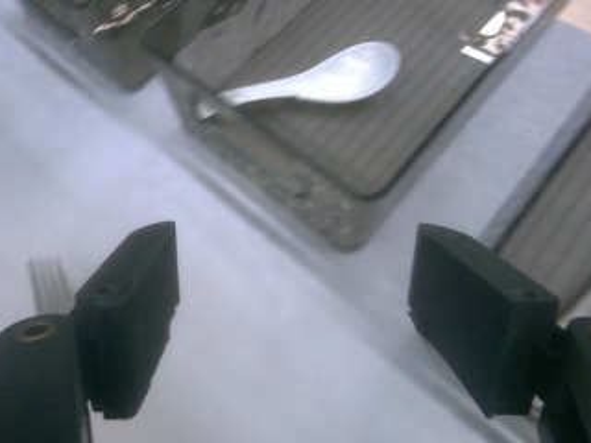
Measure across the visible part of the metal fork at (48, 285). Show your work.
Actual size ≈ 2.1 cm
Edges: (34, 289), (66, 282)
Size in the image = √((66 − 34)² + (289 − 282)²) = 33 px
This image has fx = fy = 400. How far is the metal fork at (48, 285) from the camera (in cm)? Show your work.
Distance from the camera = focal length × actual size / size in the image = 400 × 2.1 / 33 = 25.5 cm
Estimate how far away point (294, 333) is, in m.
0.223
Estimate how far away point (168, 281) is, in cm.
9.1
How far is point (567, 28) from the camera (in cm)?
28.2
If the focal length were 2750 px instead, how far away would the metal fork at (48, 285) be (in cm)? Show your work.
Distance from the camera = focal length × actual size / size in the image = 2750 × 2.1 / 33 = 175.0 cm
